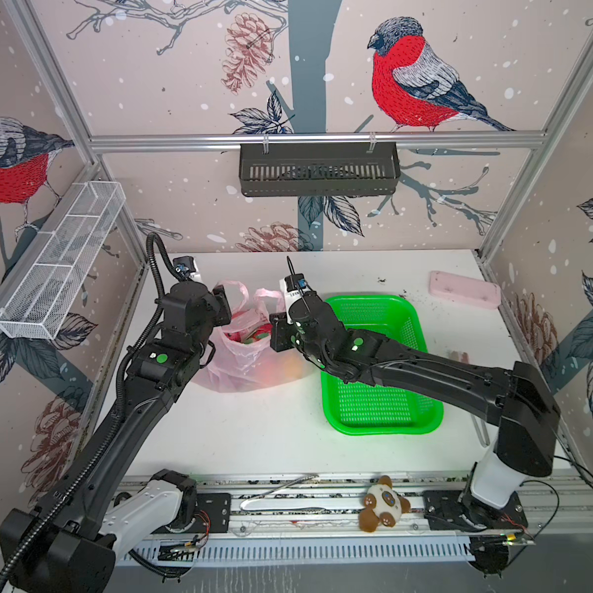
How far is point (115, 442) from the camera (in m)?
0.442
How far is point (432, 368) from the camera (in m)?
0.511
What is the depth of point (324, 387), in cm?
83.2
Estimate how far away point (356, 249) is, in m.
1.276
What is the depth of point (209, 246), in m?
1.254
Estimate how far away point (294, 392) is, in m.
0.925
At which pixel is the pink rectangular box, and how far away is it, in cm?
(473, 291), 110.8 cm
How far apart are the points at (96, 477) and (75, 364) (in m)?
0.598
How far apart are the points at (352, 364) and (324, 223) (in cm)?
72.4
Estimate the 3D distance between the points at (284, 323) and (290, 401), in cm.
31.4
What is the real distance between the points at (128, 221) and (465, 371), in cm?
107.8
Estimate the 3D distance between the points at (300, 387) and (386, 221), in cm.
63.4
